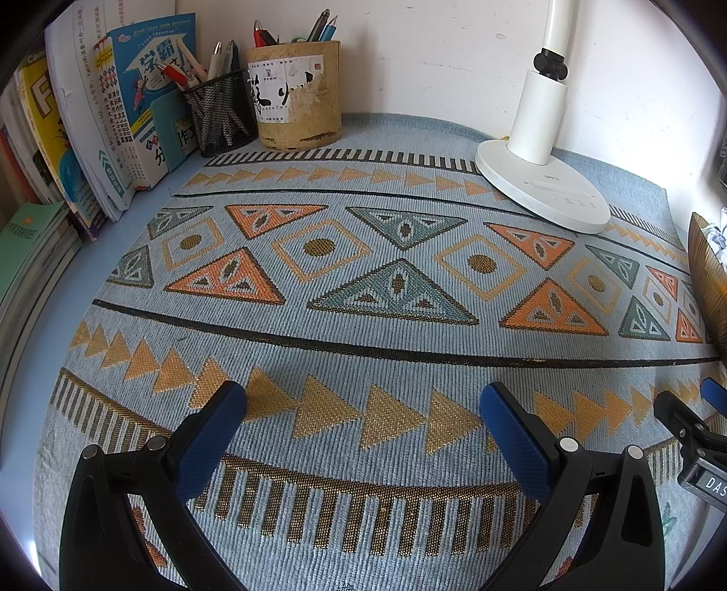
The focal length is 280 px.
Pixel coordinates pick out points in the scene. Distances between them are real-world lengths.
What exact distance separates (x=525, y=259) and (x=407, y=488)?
0.156 metres

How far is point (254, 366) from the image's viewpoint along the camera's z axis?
12.1cm

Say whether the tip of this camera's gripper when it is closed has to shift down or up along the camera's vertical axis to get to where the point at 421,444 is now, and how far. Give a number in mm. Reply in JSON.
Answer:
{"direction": "down", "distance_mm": 21}

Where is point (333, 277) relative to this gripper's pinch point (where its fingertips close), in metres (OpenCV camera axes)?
(-0.015, -0.050, 0.023)

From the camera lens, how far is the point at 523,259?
0.537ft

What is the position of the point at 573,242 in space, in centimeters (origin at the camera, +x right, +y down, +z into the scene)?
(17.6, -5.2, 17.9)

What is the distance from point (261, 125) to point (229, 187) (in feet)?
0.282

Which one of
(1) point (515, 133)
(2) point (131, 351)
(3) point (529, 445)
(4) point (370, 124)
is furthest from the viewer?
(4) point (370, 124)

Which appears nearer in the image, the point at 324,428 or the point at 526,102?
the point at 324,428

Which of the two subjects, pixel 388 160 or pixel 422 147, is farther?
pixel 422 147

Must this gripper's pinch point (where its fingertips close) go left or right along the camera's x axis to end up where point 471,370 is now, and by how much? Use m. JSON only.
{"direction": "right", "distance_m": 0.051}

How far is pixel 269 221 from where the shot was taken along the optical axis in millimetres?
185

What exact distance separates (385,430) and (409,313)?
5.9 cm

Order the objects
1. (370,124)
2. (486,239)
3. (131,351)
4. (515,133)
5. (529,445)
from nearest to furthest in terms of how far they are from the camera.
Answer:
(529,445) < (131,351) < (486,239) < (515,133) < (370,124)

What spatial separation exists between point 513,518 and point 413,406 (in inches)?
2.75

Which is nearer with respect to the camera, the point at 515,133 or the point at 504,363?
the point at 504,363

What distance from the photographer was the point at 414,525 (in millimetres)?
81

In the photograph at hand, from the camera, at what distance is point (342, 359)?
12.4 cm

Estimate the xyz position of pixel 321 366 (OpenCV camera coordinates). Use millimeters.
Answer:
(-17, 27, 122)

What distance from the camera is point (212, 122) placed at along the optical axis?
0.798ft

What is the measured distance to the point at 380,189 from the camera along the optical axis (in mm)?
206

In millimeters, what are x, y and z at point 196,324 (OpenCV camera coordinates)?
(-89, 11, 135)

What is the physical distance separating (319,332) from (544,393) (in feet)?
0.377

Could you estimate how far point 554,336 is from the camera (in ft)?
0.423

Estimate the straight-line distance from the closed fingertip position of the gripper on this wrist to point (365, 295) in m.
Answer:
0.042

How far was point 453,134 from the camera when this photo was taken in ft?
0.929

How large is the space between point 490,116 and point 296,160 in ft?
0.795
